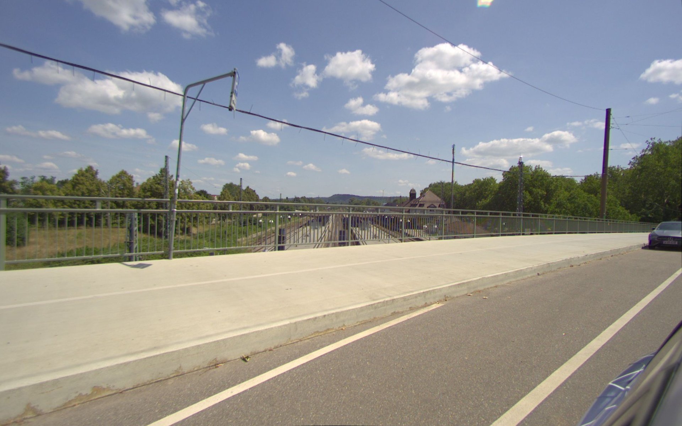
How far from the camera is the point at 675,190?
197 feet

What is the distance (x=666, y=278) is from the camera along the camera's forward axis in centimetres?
849

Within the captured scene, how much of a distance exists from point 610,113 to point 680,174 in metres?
43.5

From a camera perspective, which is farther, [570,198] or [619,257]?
[570,198]

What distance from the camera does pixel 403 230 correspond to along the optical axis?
1252 centimetres

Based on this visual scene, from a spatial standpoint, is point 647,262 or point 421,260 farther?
point 647,262

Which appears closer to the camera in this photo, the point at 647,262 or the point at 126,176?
the point at 647,262

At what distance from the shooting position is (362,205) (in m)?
11.1

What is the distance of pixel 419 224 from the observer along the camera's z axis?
43.0ft

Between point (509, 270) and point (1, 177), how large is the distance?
6801 centimetres

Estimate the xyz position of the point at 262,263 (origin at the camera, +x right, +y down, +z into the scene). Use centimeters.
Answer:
(-150, 108, 717)

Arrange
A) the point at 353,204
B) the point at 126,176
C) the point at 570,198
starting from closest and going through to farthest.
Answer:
1. the point at 353,204
2. the point at 570,198
3. the point at 126,176

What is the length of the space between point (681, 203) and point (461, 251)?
76762mm

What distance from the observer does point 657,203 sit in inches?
2515

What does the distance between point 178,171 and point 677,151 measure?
87.6 meters

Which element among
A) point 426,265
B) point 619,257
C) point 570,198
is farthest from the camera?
point 570,198

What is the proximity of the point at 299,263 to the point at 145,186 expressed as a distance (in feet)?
226

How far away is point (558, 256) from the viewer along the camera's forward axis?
10301mm

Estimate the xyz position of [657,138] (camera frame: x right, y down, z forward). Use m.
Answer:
(58.35, -12.22, 64.08)

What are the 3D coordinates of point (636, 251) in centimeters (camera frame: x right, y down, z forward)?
(1306, 178, 1533)

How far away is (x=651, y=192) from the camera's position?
202 ft

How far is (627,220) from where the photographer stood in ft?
119

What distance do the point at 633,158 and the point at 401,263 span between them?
96.6m
